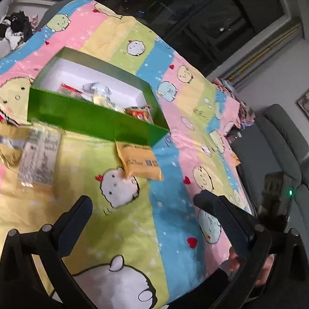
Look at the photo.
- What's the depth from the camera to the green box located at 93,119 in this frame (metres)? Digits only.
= 0.213
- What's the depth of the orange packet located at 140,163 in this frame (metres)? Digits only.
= 0.248
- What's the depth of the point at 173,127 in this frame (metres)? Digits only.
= 0.487
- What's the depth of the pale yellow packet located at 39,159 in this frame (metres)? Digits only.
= 0.146
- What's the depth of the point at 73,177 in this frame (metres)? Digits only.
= 0.186
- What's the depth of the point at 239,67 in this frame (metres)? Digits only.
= 1.107
